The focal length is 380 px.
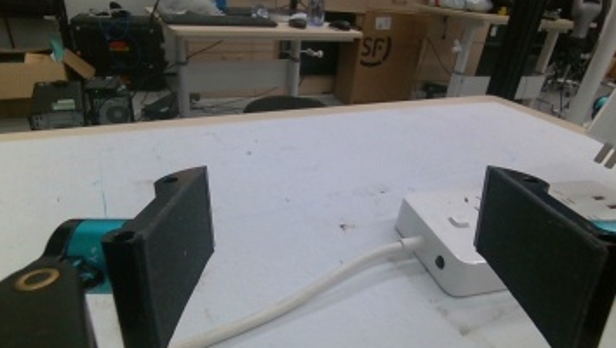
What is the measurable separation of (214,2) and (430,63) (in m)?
1.765

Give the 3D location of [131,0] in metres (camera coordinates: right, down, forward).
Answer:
(-1.226, -1.201, 2.658)

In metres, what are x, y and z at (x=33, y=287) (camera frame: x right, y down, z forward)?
(-0.041, 0.017, 0.056)

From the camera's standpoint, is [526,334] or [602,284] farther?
[526,334]

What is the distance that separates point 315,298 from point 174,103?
2.251 meters

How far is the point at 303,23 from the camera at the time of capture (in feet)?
5.257

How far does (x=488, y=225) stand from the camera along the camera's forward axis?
10.4cm

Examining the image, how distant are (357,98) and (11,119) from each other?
2.090m

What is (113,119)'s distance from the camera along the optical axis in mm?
1567

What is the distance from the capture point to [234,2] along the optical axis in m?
2.044

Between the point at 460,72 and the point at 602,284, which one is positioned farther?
the point at 460,72

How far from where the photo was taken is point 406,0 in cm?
279.9

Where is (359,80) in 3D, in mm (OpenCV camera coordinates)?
(365, -658, 2698)

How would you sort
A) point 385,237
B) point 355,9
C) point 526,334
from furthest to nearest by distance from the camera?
point 355,9
point 385,237
point 526,334

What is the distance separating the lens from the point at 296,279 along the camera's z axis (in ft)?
0.827

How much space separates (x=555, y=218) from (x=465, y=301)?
19.5 centimetres

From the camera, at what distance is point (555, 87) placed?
9.632 ft

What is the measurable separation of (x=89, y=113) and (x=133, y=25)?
4.009 ft

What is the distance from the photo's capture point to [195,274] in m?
0.089

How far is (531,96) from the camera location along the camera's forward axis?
2575 millimetres

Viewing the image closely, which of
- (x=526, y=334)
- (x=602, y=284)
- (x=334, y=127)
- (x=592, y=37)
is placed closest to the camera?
(x=602, y=284)

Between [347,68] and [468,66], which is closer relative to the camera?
[468,66]

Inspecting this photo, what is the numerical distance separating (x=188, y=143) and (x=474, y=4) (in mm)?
2241
